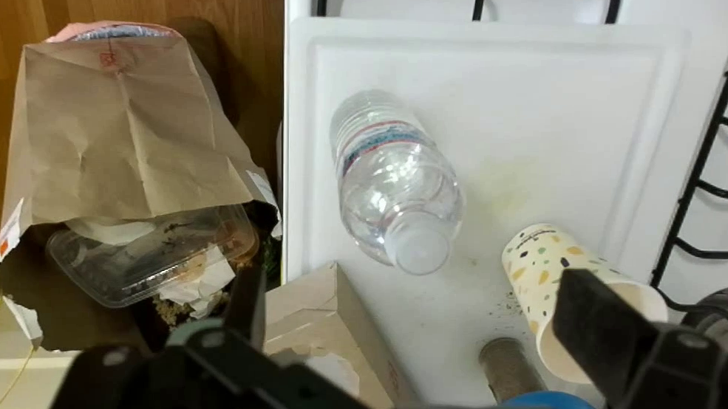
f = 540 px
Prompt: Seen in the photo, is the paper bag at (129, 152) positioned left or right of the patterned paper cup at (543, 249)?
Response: left

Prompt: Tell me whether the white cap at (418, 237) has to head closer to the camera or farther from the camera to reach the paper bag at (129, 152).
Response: farther

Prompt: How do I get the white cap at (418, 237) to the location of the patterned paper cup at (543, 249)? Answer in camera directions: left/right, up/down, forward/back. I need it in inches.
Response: right 5.2, down 0.5, forward 7.0

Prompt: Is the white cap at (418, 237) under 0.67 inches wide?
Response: No

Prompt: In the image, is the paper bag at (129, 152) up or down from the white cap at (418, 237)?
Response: up

